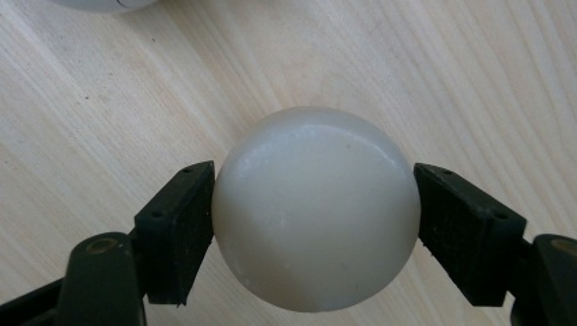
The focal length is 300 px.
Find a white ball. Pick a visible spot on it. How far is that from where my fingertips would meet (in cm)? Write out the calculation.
Where the fingertips would meet: pixel (311, 180), depth: about 11.2 cm
White ball: pixel (317, 203), depth: about 7.5 cm
Ahead = object depth - fingertip depth = 7.5 - 11.2 = -3.7 cm
Right of the fingertips: about -0.1 cm
Down from the fingertips: about 0.4 cm
Straight-line distance = sqrt(ahead^2 + right^2 + down^2) = sqrt((-3.7)^2 + (-0.1)^2 + 0.4^2) = 3.7 cm
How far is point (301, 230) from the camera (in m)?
0.076
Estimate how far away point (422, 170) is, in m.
0.092
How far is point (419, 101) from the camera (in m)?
0.163
